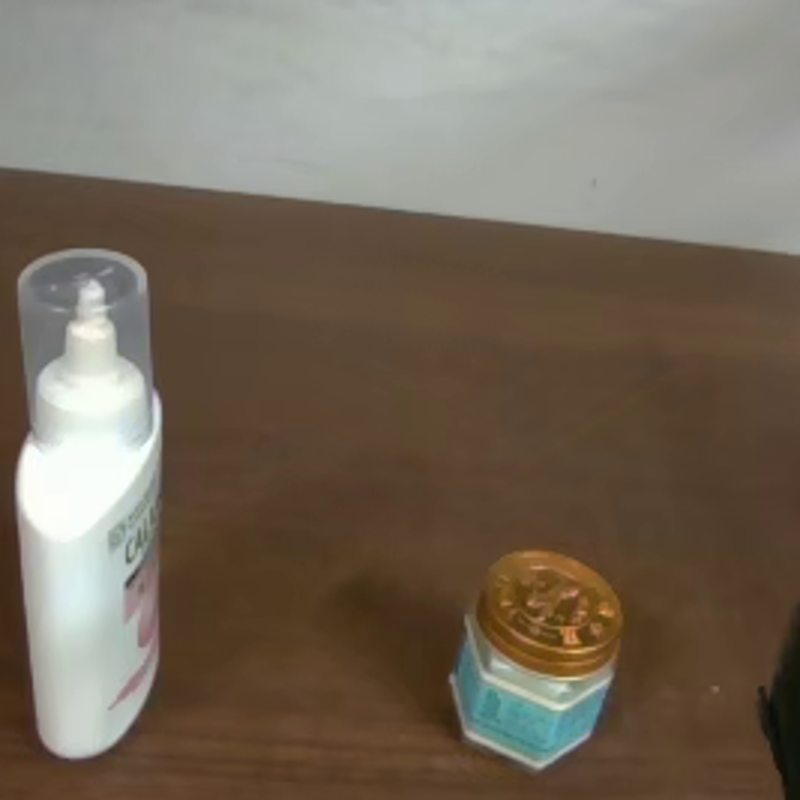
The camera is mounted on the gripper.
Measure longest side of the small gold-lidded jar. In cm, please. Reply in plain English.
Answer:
Physically, the small gold-lidded jar is about 5.9 cm in length.
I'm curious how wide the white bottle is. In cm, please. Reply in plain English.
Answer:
The breadth of the white bottle is about 3.4 cm.
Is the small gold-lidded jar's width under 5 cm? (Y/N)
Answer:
Y.
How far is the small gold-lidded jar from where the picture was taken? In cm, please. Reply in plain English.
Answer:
The small gold-lidded jar has a depth from the camera of 26.3 cm.
